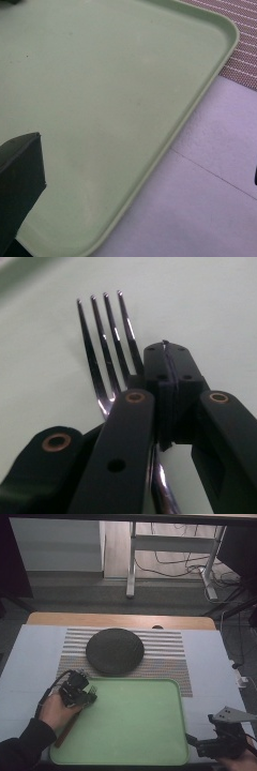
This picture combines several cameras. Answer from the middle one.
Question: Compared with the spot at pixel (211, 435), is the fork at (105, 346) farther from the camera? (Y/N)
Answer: Y

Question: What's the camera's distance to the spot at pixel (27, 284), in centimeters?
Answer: 10.2 centimeters

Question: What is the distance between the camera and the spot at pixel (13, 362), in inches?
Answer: 3.9 inches

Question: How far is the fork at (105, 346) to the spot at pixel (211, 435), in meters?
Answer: 0.060 meters

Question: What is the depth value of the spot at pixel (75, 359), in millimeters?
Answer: 103 millimeters

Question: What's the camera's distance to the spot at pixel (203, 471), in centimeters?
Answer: 7.7 centimeters

